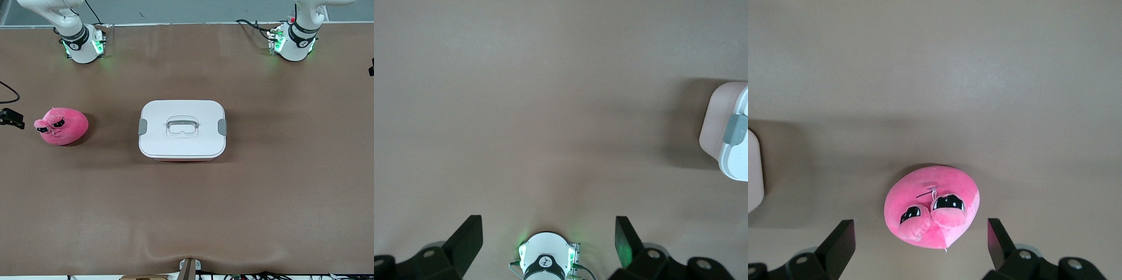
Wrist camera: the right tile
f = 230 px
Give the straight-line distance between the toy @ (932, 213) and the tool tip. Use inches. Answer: 7.5 in
